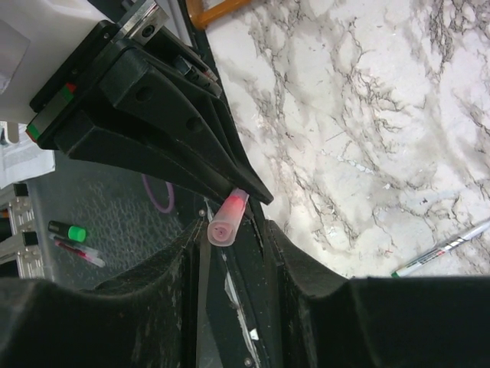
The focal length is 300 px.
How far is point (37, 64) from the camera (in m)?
0.109
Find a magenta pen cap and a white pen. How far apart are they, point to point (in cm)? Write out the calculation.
Magenta pen cap: at (223, 226), depth ≈ 14.3 cm
White pen: at (436, 252), depth ≈ 36.0 cm
Difference in the image plane ≈ 24.9 cm
Depth difference = 36.0 - 14.3 = 21.7 cm
Total distance = √(difference in the image plane² + depth difference²) = √(24.9² + 21.7²) = 33.0 cm
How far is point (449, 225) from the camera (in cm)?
36.2
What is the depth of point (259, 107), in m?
0.469
